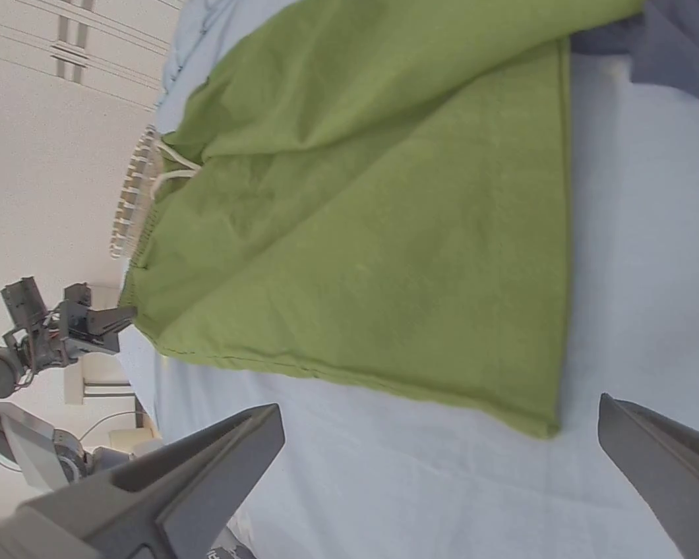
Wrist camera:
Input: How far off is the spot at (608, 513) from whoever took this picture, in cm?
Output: I'd say 8.2 centimeters.
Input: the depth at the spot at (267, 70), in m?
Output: Estimated at 0.242 meters.
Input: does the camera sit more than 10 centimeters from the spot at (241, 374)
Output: yep
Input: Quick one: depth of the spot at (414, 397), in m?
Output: Approximately 0.138 meters.
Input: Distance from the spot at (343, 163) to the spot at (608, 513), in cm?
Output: Roughly 20.7 centimeters in a straight line.
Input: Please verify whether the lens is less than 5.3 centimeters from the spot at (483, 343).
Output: nope
